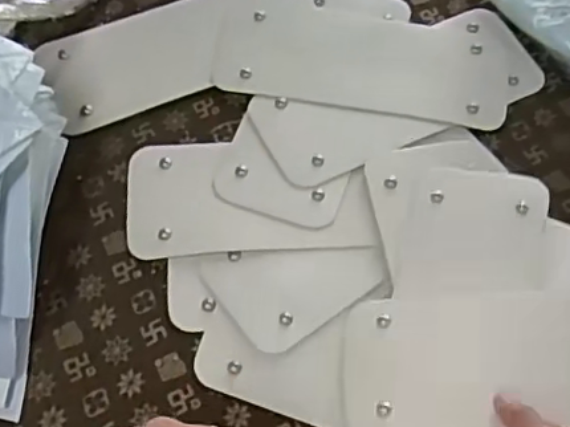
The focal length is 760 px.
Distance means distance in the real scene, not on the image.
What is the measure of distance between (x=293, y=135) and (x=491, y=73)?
215mm

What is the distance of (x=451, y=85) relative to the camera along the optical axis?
30.10 inches

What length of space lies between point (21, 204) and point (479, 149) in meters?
0.417

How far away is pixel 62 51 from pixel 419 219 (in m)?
0.403

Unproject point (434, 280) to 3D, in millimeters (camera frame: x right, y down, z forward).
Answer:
(130, 58, 656)

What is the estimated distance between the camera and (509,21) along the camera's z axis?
2.622 ft

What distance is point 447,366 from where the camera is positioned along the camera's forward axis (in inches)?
24.05

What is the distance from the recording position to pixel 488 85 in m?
0.763

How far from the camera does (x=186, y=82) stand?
771 millimetres

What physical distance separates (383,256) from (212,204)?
0.165m

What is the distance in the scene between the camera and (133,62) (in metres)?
0.780

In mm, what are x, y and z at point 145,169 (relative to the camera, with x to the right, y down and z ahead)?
(-133, -42, 725)

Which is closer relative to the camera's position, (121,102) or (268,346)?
(268,346)

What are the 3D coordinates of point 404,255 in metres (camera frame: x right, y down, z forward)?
(0.107, 0.037, 0.674)

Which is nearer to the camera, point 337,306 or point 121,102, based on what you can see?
point 337,306

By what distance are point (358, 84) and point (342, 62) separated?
29 millimetres

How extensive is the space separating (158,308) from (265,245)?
4.33 inches

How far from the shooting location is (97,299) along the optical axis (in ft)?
2.212

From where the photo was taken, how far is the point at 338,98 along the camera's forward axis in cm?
76.3

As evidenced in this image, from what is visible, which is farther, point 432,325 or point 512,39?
point 512,39

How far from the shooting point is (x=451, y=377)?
1.982 feet
